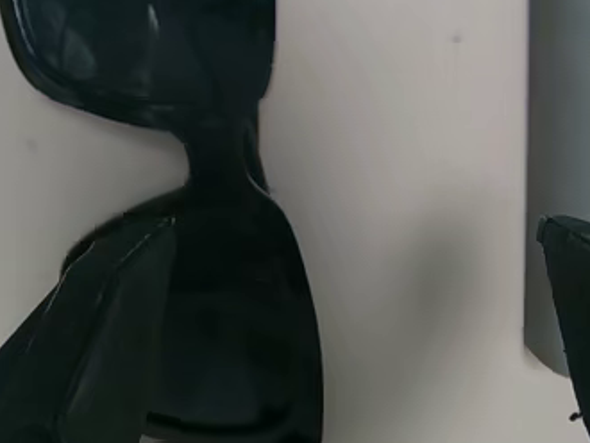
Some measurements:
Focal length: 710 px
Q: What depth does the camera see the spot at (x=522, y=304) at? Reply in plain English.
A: Looks like 7.8 inches.
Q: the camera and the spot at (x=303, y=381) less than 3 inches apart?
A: no
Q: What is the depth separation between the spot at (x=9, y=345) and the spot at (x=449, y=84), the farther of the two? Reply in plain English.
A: Depth difference is 3.3 inches.
